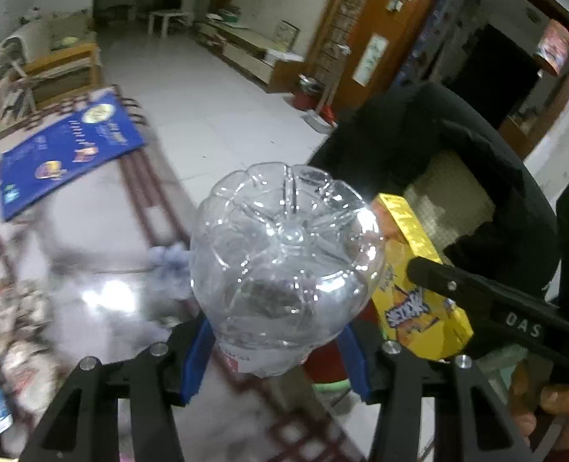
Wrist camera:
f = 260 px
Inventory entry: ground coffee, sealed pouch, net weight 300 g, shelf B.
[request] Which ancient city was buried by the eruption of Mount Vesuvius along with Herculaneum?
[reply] Pompeii
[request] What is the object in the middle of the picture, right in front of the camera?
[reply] It is the ridged bottom of a clear, see-through bottle or container.
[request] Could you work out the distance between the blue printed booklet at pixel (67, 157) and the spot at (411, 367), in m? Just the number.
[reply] 0.441
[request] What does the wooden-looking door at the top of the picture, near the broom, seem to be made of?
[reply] Brown wood
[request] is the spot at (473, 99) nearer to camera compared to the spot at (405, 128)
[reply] No.
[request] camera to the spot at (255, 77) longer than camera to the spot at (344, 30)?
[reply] Yes.
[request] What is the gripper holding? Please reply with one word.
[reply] Bottle
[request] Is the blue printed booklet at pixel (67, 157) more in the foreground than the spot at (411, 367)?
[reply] No.
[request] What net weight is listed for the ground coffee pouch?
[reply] The listed net weight is 300 g.
